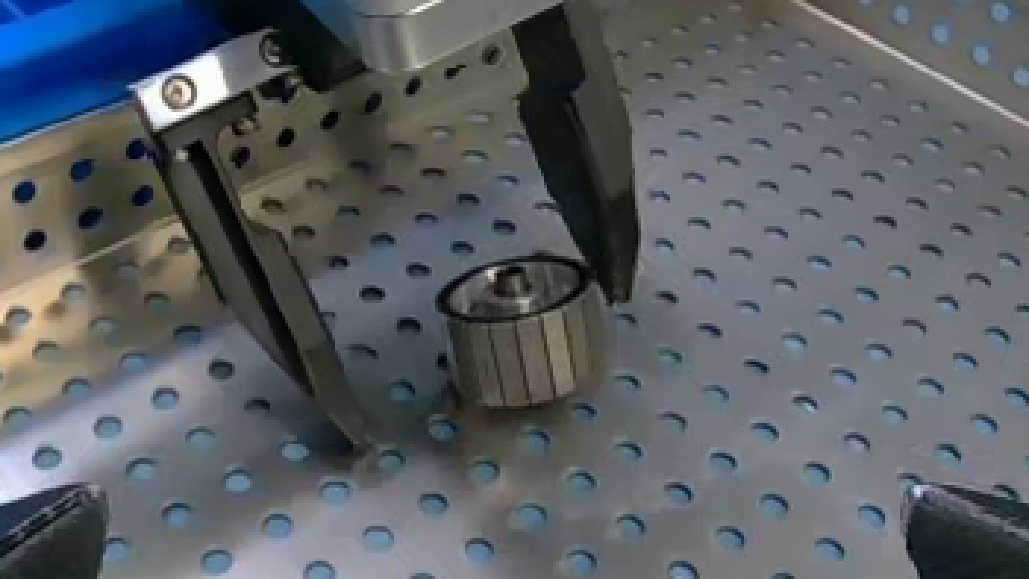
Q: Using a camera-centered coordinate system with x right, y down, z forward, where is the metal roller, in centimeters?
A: (3.3, -1.8, 24.6)
